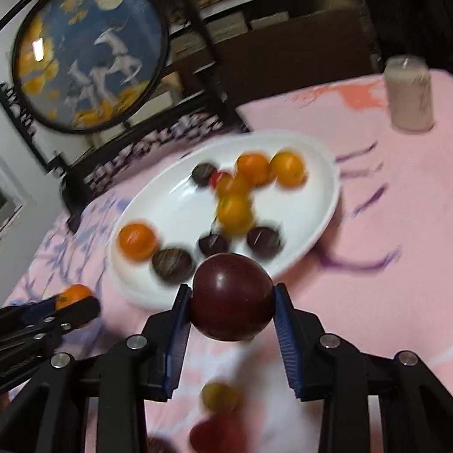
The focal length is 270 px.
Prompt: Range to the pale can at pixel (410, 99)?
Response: 24.4 centimetres.

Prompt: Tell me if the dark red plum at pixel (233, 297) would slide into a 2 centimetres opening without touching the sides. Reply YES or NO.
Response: NO.

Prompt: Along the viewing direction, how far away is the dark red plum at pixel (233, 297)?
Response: 10.6 centimetres.

